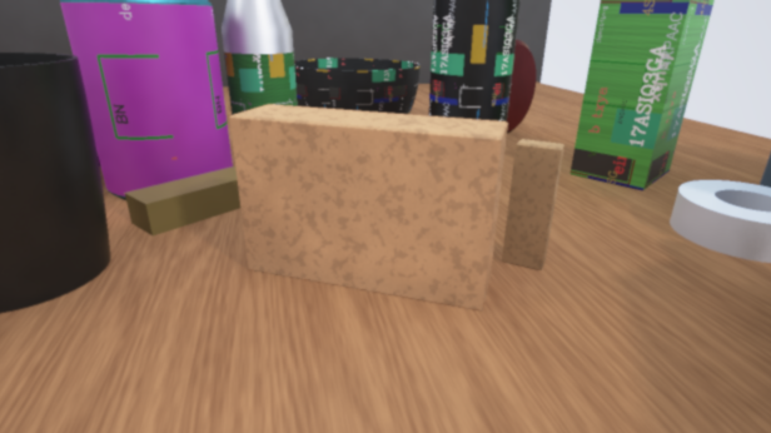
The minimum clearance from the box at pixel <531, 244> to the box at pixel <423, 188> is 1.5 centimeters.
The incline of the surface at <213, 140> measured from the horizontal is 90°.
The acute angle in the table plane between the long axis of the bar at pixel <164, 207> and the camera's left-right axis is 49°.
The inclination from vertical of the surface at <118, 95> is 0°.
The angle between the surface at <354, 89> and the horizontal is 84°.
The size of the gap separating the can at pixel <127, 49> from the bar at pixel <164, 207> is 0.5 centimeters.
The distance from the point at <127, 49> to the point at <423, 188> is 17.7 centimeters.
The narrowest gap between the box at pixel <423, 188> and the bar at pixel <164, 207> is 5.4 centimeters.
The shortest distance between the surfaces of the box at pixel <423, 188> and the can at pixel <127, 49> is 8.3 centimeters.
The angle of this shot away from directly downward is 67°.
